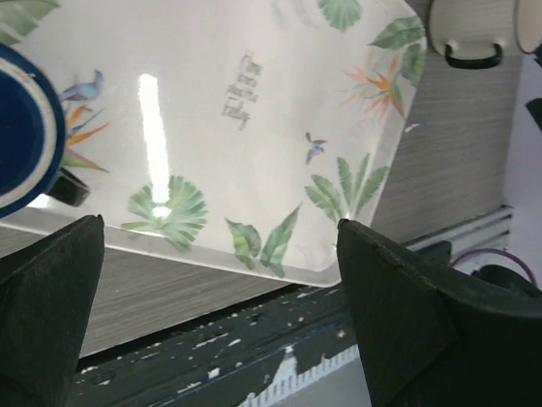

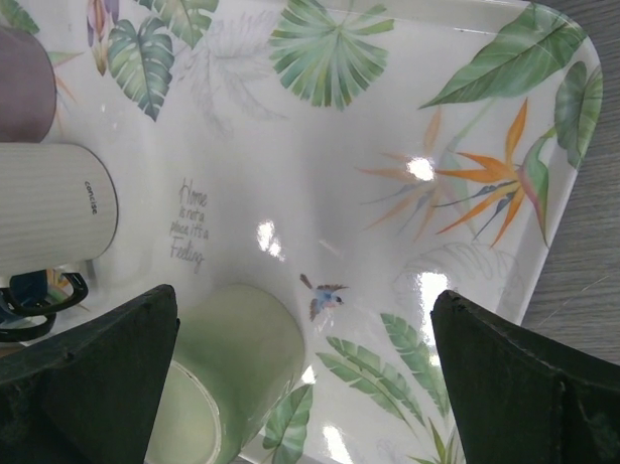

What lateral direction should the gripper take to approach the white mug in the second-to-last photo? Right.
